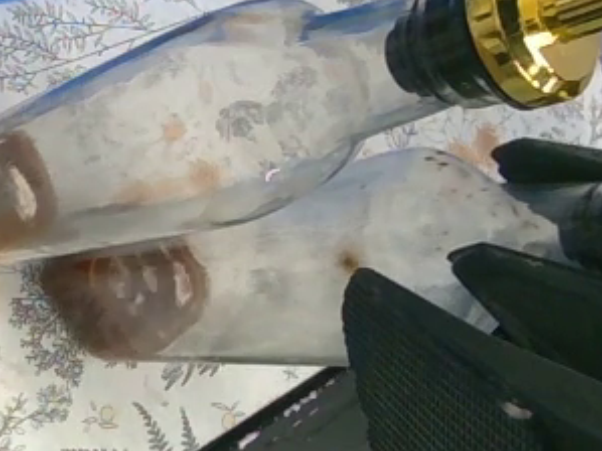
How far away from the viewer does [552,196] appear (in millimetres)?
245

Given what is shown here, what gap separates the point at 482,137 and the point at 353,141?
1.435 feet

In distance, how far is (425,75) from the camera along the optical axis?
0.612ft

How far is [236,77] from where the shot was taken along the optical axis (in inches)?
8.48

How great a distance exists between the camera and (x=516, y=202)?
0.807 feet

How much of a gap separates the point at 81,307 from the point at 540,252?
19.3 cm

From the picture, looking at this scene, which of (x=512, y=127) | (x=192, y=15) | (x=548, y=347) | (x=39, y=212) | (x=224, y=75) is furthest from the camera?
(x=512, y=127)

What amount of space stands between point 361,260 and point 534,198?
48mm

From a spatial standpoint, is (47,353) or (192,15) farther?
(192,15)

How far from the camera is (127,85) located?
0.229 meters

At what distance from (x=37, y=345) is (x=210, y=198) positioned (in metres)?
0.182

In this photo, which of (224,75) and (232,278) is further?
(232,278)

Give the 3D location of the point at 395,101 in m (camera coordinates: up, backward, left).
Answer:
(0.027, -0.197, -0.019)

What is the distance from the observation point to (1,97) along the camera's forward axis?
1.223 feet

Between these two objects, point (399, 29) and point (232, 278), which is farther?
point (232, 278)

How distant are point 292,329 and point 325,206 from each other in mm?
43

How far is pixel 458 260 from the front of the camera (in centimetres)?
23.7

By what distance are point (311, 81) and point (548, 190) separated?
0.251 feet

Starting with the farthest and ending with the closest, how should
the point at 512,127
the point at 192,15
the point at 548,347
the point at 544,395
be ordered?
the point at 512,127, the point at 192,15, the point at 548,347, the point at 544,395

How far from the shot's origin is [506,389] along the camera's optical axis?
10.1cm

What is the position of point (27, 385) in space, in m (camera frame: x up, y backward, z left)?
(-0.070, -0.367, 0.119)

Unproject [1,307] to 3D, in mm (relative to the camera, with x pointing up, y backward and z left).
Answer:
(-36, -362, 130)

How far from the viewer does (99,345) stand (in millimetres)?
365
